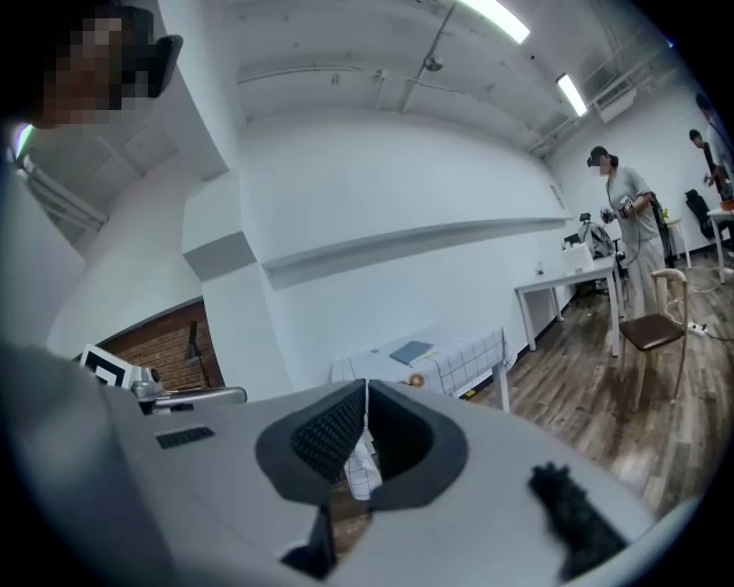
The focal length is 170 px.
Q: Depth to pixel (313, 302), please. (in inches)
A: 43.6 in.
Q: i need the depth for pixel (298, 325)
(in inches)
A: 42.0 in.
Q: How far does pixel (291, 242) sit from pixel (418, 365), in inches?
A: 37.3 in.
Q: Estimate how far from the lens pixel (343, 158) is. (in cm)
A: 113.2 cm.
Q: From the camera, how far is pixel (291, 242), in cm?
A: 97.5 cm.
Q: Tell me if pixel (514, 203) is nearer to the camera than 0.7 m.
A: No.
